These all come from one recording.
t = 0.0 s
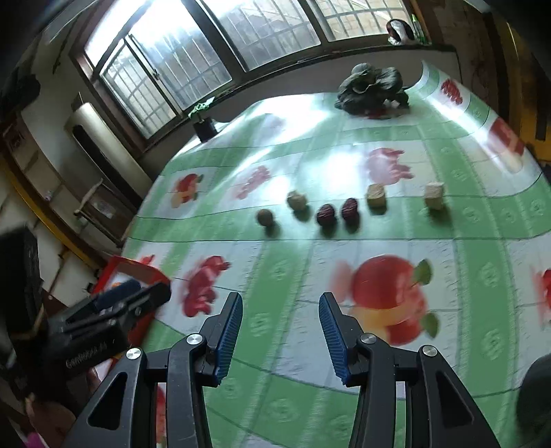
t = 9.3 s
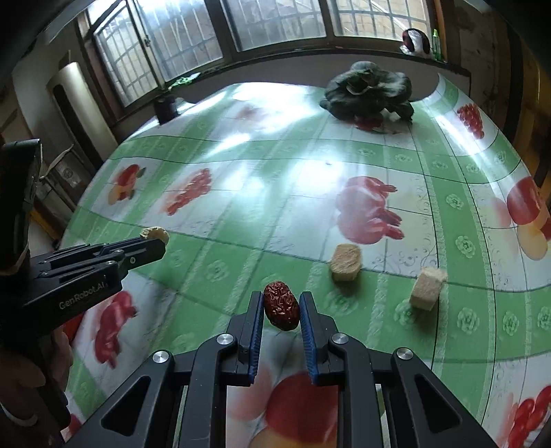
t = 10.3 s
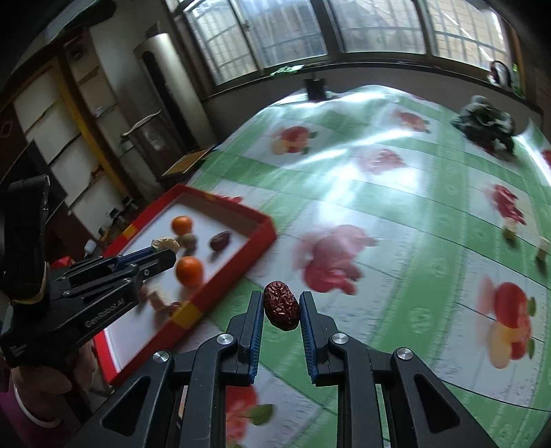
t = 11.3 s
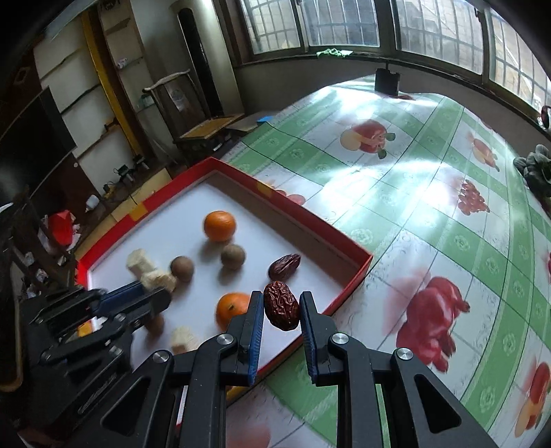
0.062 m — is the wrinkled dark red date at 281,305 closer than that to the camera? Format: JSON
{"answer": false}
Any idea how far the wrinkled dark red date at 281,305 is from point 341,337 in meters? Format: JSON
{"answer_m": 0.040}
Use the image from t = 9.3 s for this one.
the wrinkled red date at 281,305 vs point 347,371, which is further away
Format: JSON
{"answer": "wrinkled red date at 281,305"}
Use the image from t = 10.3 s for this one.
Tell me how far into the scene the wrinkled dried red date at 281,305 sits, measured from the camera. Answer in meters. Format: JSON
{"answer_m": 0.112}
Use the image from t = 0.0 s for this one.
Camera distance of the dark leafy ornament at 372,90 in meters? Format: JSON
{"answer_m": 0.323}
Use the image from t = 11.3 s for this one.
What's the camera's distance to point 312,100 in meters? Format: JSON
{"answer_m": 0.341}
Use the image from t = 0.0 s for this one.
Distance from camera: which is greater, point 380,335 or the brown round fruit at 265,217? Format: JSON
{"answer": "brown round fruit at 265,217"}
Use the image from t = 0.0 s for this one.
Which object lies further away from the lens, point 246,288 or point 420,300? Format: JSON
{"answer": "point 246,288"}
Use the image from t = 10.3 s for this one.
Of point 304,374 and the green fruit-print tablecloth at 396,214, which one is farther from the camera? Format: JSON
{"answer": "green fruit-print tablecloth at 396,214"}
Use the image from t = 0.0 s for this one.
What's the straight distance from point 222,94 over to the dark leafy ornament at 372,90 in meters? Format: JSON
{"answer_m": 1.267}
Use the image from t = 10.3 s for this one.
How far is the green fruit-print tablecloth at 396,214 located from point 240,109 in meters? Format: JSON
{"answer_m": 1.830}
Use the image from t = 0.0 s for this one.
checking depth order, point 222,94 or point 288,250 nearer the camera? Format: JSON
{"answer": "point 288,250"}
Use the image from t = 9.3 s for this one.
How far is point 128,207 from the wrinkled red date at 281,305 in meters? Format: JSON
{"answer_m": 0.327}
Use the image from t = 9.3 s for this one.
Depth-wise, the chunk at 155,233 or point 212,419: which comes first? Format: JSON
{"answer": "point 212,419"}
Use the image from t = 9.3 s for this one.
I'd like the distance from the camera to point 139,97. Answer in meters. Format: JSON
{"answer_m": 1.235}
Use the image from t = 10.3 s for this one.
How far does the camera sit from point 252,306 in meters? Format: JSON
{"answer_m": 0.104}
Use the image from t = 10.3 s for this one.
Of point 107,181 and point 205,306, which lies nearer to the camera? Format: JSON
{"answer": "point 205,306"}
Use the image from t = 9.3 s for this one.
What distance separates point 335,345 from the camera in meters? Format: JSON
{"answer_m": 0.076}
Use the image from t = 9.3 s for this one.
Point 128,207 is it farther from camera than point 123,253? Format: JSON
{"answer": true}
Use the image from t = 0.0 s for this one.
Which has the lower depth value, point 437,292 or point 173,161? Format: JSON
{"answer": "point 437,292"}
